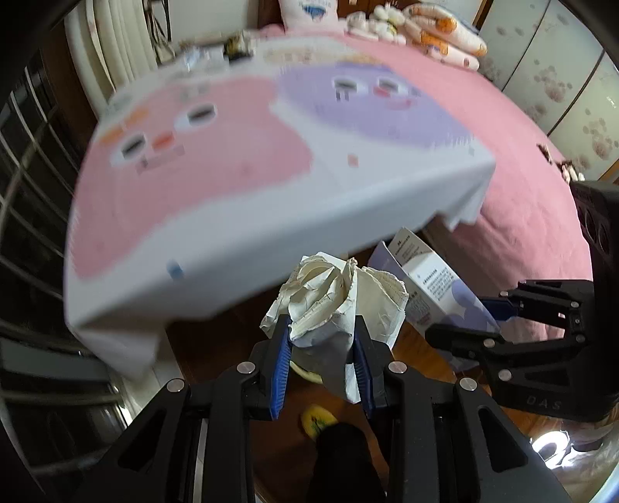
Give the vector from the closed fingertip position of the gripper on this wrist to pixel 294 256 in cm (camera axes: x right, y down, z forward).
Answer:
(-2.5, -4.1, 13.2)

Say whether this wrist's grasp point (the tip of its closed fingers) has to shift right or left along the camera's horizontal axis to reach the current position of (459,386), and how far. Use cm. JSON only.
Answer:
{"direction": "right", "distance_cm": 4.9}

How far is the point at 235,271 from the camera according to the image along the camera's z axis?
229mm

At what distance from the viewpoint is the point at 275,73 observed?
343mm

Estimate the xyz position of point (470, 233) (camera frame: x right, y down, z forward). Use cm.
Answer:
(38.8, -7.2, 51.5)

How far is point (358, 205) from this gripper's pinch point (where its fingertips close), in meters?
0.15

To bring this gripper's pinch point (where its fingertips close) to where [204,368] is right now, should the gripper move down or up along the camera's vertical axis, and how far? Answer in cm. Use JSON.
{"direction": "down", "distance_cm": 33.0}

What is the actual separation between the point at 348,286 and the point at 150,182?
260 millimetres

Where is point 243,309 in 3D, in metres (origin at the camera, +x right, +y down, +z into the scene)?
(-0.261, 0.165, 0.795)

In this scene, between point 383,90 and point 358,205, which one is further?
point 383,90

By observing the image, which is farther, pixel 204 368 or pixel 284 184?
pixel 204 368

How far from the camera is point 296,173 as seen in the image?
0.24 meters

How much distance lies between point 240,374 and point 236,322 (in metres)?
0.77

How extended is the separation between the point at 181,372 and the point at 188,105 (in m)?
0.74

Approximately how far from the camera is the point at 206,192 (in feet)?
0.72

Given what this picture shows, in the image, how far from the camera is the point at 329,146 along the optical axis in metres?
0.26

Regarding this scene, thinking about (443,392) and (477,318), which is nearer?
(443,392)

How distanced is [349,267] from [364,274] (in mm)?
10

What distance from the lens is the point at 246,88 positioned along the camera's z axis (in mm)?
312

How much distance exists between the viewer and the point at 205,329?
75.0cm

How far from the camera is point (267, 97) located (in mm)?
299

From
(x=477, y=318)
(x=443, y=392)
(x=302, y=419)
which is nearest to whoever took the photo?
(x=443, y=392)

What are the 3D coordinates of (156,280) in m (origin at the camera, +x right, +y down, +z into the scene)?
(-0.148, 0.017, 0.182)

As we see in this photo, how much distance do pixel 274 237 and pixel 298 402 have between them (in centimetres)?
68.9

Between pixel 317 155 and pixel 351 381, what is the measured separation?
0.762ft

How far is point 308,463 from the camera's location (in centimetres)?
60.9

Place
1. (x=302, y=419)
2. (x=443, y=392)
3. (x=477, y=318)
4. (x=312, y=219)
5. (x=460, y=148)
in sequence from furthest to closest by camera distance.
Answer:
(x=302, y=419) → (x=460, y=148) → (x=312, y=219) → (x=477, y=318) → (x=443, y=392)
